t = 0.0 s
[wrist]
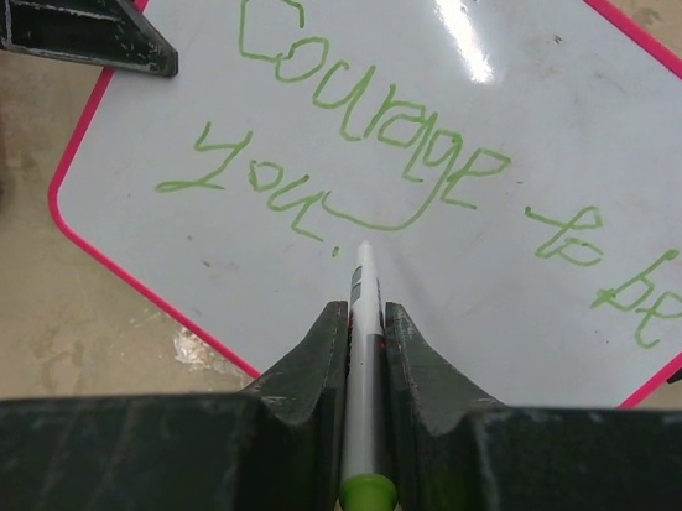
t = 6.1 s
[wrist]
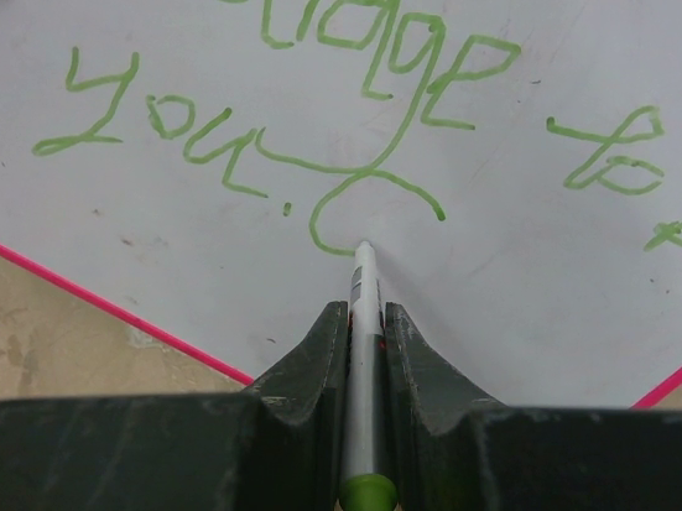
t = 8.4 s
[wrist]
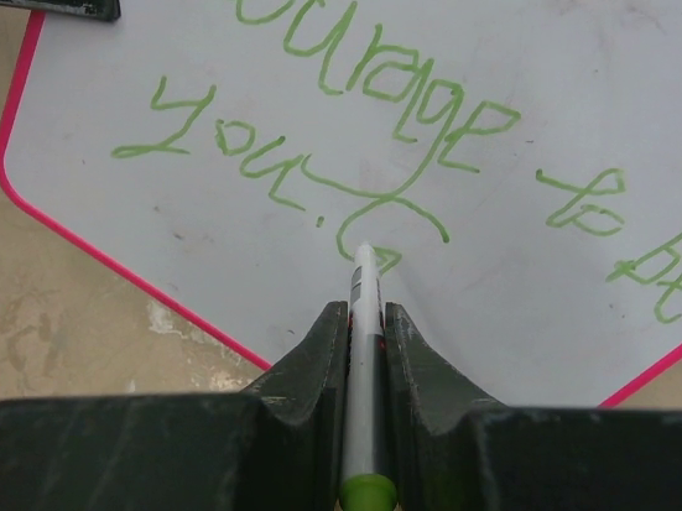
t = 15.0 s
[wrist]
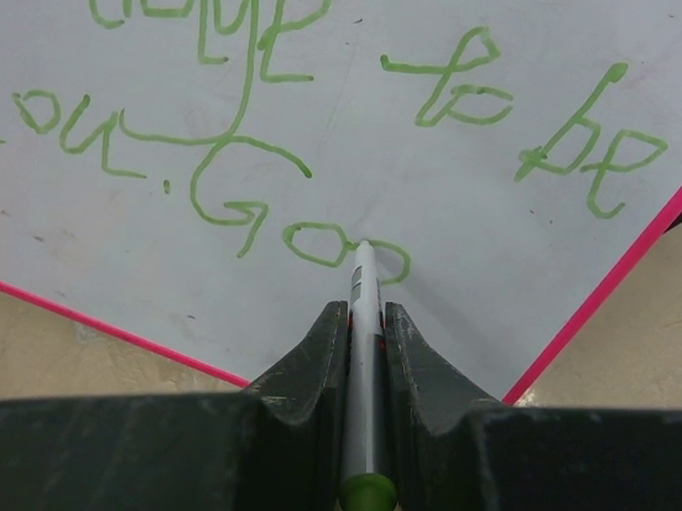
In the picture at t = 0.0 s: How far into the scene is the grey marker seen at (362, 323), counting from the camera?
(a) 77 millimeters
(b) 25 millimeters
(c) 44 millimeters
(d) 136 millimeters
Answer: (d) 136 millimeters
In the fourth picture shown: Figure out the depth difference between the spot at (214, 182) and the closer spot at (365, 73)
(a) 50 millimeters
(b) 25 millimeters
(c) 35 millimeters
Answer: (c) 35 millimeters
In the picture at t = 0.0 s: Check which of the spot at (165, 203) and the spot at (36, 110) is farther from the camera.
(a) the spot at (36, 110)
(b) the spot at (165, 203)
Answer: (a) the spot at (36, 110)
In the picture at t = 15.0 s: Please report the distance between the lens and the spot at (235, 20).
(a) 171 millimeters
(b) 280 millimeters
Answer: (a) 171 millimeters
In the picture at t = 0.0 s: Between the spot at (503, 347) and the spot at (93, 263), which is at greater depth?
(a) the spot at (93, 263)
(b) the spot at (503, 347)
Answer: (a) the spot at (93, 263)
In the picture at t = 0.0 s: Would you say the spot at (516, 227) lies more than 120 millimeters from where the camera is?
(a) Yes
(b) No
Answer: (a) Yes
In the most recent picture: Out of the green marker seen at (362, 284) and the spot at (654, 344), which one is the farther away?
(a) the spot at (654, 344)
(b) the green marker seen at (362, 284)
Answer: (a) the spot at (654, 344)
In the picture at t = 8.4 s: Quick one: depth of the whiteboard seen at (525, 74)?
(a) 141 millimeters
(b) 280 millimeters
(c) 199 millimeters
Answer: (c) 199 millimeters
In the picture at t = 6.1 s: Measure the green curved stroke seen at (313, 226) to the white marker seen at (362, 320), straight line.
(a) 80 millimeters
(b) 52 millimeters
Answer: (a) 80 millimeters
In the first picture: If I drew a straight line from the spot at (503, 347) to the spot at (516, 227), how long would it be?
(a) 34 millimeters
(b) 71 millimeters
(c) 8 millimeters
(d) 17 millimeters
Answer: (b) 71 millimeters
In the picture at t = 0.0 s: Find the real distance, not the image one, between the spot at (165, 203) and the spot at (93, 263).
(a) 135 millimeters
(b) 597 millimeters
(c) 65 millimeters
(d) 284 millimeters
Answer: (a) 135 millimeters
